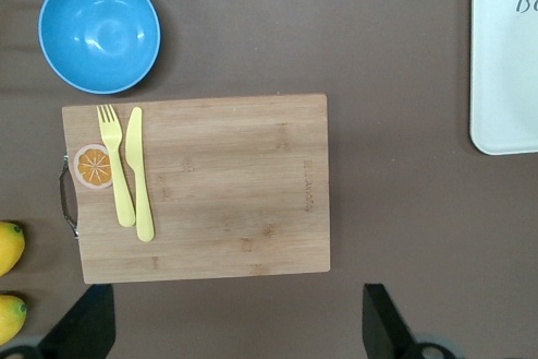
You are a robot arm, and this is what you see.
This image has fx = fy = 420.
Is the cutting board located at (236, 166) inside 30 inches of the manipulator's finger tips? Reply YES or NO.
YES.

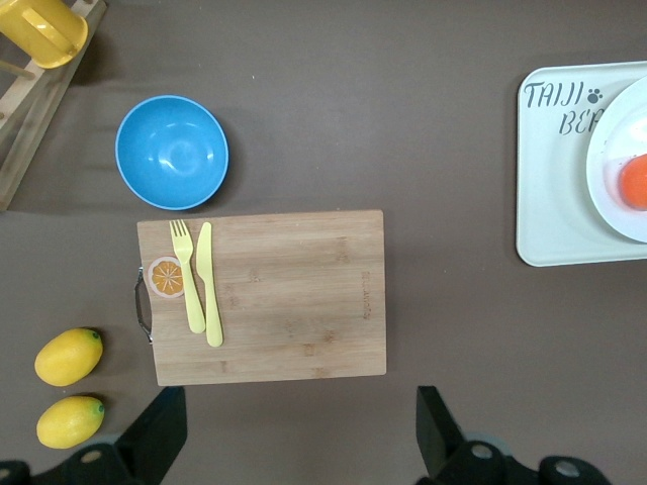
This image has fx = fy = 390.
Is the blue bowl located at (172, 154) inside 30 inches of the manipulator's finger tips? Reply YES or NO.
YES.

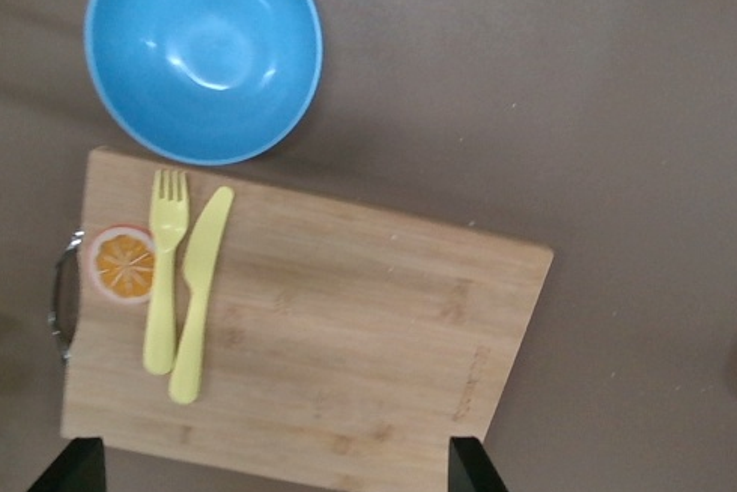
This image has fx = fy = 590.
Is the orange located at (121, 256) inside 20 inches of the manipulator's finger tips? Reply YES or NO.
YES.

